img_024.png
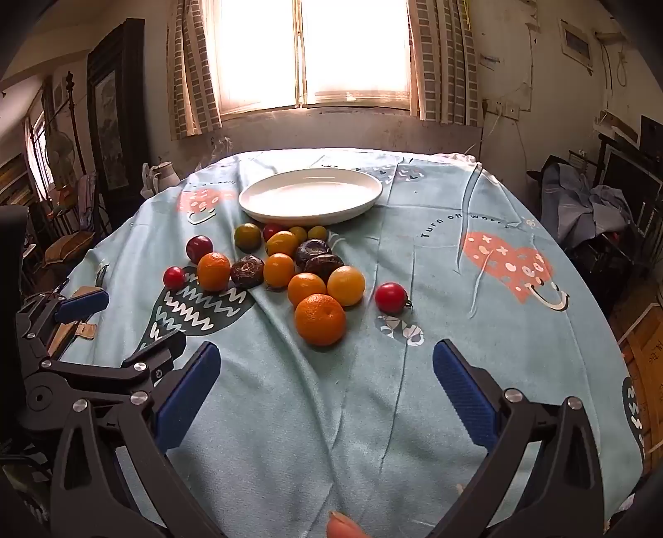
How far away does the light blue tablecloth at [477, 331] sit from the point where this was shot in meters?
0.201 metres
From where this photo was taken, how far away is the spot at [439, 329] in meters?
0.214 metres
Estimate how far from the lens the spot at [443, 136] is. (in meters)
1.037 metres
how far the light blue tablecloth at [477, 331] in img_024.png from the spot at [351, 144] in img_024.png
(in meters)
1.192 metres
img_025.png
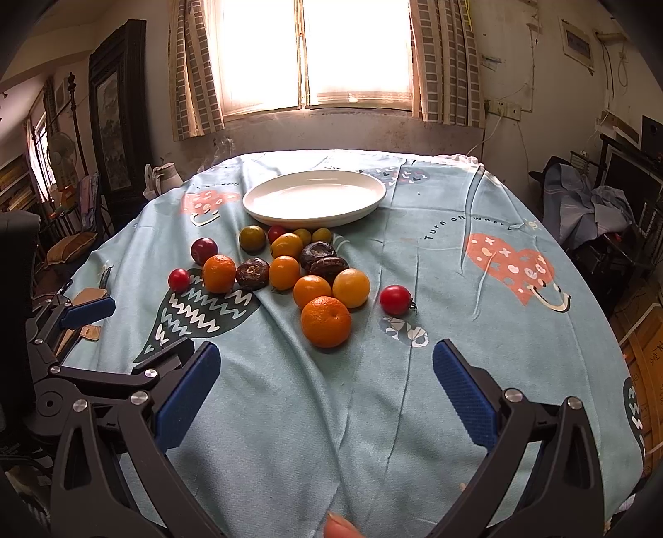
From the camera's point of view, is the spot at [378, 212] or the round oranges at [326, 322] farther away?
the spot at [378, 212]
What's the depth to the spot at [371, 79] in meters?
0.967 metres
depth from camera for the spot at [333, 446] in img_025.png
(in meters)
0.140 metres
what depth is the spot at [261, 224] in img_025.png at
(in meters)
0.404 metres
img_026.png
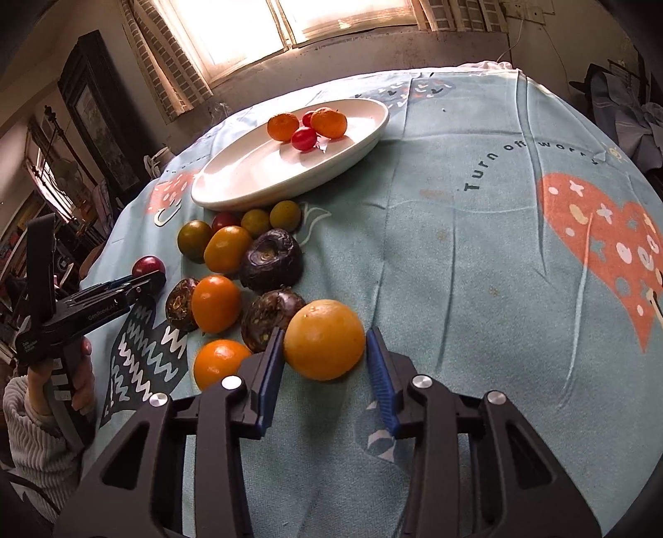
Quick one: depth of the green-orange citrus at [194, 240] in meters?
0.216 metres
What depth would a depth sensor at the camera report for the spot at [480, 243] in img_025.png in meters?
0.314 metres
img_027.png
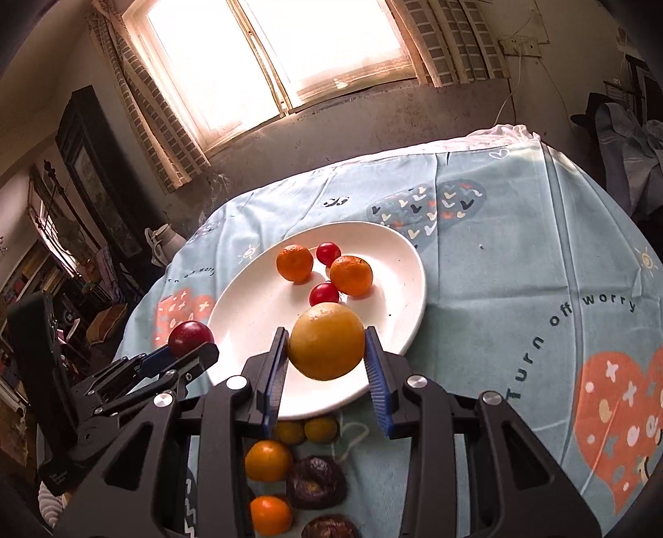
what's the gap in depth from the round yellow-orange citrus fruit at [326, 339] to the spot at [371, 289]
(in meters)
0.164 metres
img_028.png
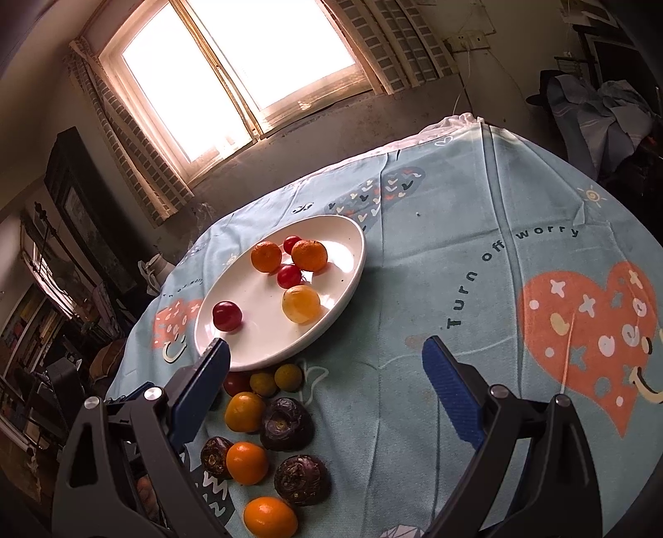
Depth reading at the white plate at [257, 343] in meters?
0.275 metres
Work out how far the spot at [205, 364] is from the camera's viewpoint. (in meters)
0.087 metres
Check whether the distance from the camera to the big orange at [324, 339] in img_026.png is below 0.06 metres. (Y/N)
N
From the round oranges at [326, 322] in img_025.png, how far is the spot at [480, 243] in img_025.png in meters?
0.254 metres
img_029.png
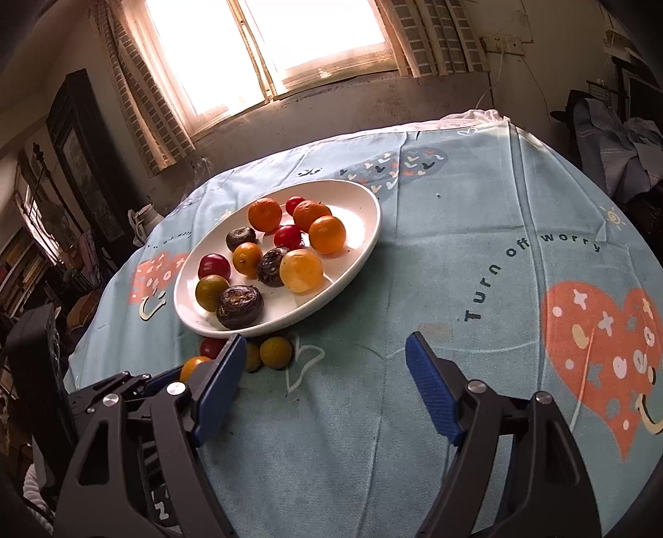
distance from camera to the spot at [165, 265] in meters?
0.375 metres
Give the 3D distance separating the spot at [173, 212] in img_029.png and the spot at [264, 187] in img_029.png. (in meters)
0.331 metres
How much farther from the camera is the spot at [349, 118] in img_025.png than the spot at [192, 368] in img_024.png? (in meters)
1.016 metres
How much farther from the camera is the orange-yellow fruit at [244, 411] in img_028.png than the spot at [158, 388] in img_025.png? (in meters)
0.119 metres
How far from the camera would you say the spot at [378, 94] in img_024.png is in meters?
0.994 metres
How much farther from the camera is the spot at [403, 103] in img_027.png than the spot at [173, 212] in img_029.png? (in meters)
0.190 metres
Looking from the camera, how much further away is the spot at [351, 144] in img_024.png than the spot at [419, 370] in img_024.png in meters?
0.990 metres
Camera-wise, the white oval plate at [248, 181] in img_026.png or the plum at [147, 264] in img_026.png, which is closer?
the plum
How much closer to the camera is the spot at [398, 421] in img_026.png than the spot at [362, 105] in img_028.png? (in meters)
0.823 metres
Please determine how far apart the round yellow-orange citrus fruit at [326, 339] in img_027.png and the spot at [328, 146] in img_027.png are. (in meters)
1.041 metres
